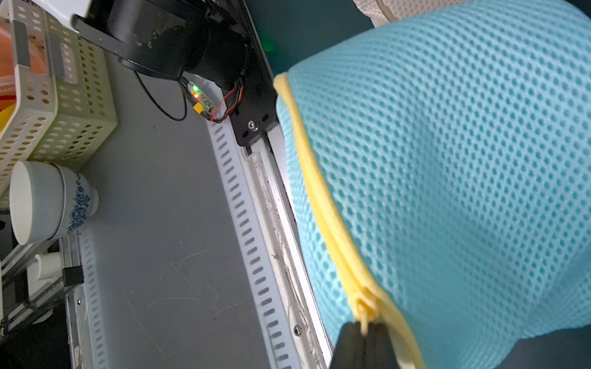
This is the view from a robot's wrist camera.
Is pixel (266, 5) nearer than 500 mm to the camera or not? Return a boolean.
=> true
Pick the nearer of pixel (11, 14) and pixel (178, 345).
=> pixel (178, 345)
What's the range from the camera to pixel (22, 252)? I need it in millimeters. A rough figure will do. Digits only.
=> 724
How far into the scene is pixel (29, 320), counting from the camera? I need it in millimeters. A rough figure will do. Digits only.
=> 704
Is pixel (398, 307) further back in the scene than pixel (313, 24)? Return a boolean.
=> false
